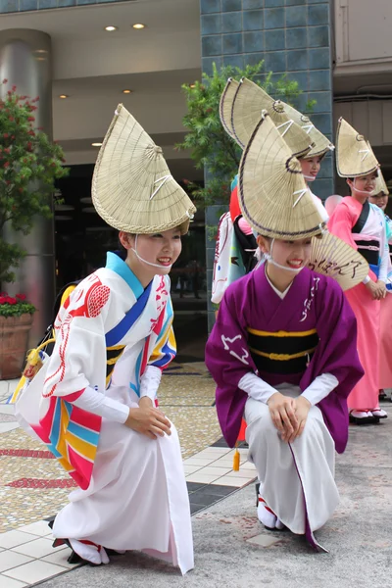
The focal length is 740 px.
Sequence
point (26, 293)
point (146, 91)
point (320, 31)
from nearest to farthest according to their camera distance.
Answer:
point (320, 31) → point (26, 293) → point (146, 91)

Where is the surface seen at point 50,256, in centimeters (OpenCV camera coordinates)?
(-175, -45, 883)

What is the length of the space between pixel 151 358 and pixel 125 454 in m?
0.45

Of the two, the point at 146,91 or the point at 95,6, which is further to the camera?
the point at 146,91

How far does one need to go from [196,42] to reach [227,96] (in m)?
5.33

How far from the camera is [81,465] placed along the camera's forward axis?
2.56 m

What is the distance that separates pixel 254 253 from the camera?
13.9ft

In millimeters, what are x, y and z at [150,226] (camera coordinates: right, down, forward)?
(-160, -235, 2574)

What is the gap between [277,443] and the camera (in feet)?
9.14

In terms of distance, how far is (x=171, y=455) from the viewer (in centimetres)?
261

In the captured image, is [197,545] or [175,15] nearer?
[197,545]

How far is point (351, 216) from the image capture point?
16.2 ft

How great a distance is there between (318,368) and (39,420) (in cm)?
109

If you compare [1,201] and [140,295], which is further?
[1,201]

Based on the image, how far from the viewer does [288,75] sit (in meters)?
7.34

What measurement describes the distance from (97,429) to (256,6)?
5.93 m

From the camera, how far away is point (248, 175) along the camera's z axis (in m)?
2.80

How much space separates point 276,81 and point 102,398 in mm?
5422

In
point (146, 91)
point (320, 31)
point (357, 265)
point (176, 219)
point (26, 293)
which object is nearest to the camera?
point (176, 219)

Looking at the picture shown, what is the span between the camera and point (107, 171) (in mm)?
2664

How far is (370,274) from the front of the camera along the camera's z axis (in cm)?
497

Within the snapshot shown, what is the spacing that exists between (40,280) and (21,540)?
5.92 meters

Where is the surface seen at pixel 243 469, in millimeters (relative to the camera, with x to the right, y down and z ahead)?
(255, 945, 3949)
